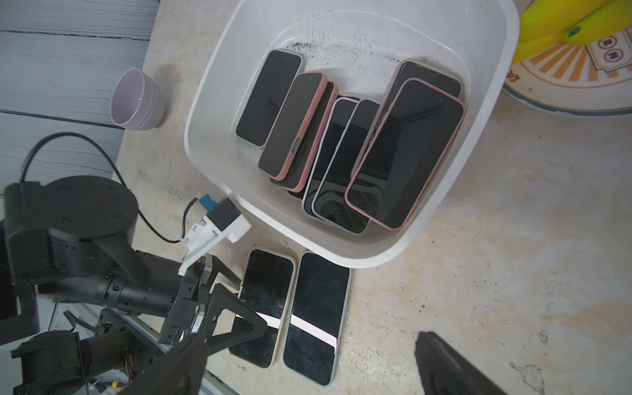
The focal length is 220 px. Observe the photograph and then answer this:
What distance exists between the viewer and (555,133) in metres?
0.219

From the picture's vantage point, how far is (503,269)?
22.2 centimetres

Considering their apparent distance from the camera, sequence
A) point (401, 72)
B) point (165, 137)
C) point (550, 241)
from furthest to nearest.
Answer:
point (165, 137), point (401, 72), point (550, 241)

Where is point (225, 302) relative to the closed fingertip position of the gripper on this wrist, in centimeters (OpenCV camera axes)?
(-8.8, 3.9, 12.8)

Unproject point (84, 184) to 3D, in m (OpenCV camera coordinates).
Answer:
(-0.182, -0.017, 0.177)

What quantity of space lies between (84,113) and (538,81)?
0.851m

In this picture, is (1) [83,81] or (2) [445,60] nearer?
(2) [445,60]

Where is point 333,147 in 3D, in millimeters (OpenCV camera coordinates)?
(28, -73, 292)

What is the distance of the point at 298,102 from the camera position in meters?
0.323

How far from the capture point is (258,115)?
0.361 meters

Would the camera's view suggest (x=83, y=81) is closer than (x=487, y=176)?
No

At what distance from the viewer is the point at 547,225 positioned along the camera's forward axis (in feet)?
0.698

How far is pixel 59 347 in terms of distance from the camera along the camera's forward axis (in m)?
0.329

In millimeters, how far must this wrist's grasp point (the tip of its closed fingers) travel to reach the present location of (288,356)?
245

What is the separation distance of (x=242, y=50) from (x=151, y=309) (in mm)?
351

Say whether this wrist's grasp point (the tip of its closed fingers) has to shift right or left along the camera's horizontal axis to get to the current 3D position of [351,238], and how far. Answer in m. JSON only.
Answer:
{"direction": "right", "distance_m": 0.047}

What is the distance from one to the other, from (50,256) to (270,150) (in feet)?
0.806

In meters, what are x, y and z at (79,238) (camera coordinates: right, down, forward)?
(-0.173, 0.021, 0.165)

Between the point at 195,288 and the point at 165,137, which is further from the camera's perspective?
the point at 165,137

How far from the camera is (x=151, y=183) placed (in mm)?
480

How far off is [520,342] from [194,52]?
0.680 meters

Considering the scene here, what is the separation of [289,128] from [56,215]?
0.817 ft

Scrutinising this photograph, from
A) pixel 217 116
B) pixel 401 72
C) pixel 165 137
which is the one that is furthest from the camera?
pixel 165 137

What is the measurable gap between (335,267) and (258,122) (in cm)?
24.5

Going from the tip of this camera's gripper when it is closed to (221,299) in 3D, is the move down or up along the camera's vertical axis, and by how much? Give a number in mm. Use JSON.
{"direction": "down", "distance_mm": 34}

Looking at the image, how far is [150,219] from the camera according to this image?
0.465 m

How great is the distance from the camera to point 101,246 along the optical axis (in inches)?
6.93
